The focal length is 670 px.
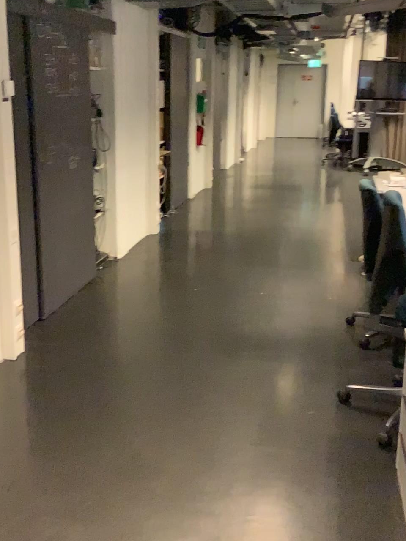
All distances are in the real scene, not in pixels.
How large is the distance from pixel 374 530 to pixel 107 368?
174cm

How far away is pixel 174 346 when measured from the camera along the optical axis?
4006 millimetres

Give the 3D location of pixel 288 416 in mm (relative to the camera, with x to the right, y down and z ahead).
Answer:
(398, 679, 3196)

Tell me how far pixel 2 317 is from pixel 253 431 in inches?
60.6

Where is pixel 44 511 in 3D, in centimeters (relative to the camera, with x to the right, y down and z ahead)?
(-57, 87, 247)

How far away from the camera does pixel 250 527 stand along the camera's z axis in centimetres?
241

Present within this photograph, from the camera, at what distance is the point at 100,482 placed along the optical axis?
265cm

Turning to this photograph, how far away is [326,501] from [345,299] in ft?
8.13

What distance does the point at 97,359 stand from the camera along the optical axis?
12.5 feet

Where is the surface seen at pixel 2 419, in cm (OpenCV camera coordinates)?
(-92, 68, 311)

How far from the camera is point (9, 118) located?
3.46 m

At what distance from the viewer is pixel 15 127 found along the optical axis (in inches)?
141

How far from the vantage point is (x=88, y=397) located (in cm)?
336

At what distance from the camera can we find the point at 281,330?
14.0ft

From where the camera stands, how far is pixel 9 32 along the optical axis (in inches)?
136
